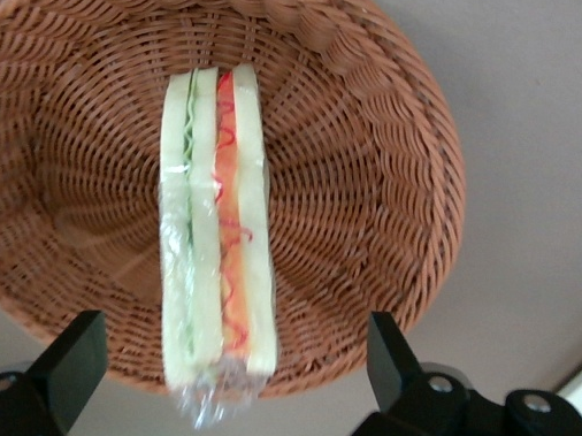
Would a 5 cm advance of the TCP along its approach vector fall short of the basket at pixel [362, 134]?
yep
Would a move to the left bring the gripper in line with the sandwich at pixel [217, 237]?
yep
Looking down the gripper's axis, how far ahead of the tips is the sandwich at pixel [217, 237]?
approximately 1.7 in
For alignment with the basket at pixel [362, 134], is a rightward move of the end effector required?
yep
